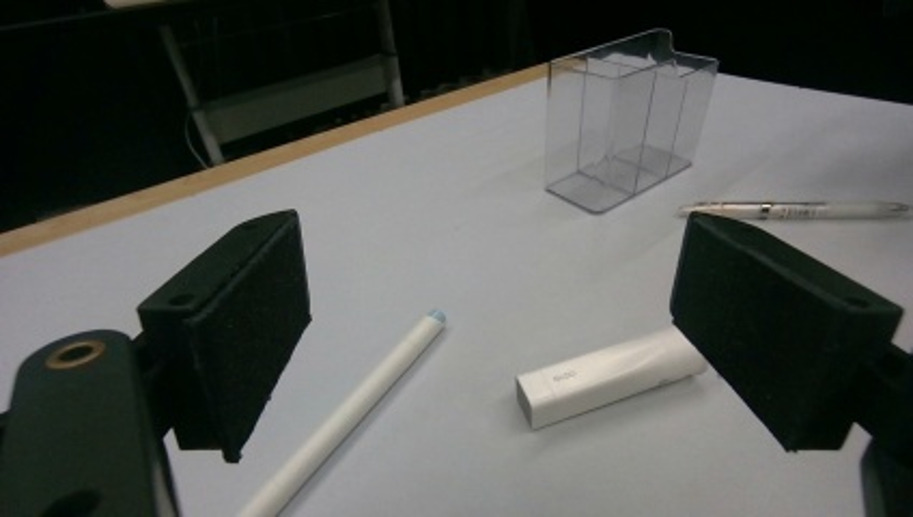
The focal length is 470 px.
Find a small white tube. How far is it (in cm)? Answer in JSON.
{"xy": [578, 384], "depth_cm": 21.3}
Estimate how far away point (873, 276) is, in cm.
27.7
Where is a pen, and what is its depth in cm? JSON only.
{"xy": [791, 212], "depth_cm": 32.9}
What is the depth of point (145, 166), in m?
1.733
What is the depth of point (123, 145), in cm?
167.0
